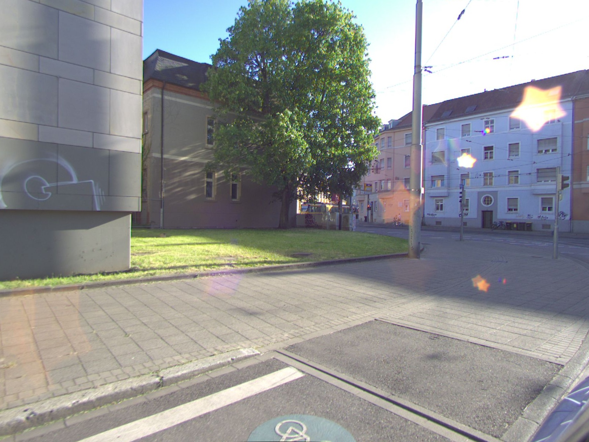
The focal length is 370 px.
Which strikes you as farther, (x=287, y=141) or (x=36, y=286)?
(x=287, y=141)

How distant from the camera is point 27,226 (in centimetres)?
707

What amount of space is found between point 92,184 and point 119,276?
2046 millimetres

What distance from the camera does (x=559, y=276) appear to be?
953 centimetres

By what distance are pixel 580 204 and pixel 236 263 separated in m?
47.2

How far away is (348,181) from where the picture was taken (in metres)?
27.0

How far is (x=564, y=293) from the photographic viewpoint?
295 inches

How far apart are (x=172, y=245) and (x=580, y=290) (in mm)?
11377

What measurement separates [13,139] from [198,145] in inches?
814

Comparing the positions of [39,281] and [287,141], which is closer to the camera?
[39,281]

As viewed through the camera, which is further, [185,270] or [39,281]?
[185,270]

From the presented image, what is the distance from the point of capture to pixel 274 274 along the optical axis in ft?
28.4

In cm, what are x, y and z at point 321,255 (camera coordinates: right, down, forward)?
(88, 108, 1186)

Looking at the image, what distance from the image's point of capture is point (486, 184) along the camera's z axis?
162ft

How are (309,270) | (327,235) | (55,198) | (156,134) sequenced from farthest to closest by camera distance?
1. (156,134)
2. (327,235)
3. (309,270)
4. (55,198)

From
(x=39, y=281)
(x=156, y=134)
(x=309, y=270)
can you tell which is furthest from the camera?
(x=156, y=134)

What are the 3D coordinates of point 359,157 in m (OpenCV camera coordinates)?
(4.09, -3.86, 23.23)

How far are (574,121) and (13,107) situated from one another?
172 ft

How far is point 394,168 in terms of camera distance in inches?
2353

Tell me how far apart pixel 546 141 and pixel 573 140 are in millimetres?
2519

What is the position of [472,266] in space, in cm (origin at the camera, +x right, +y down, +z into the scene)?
(519, 129, 1088)

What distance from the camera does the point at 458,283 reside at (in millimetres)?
8572

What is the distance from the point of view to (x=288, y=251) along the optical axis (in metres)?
12.5
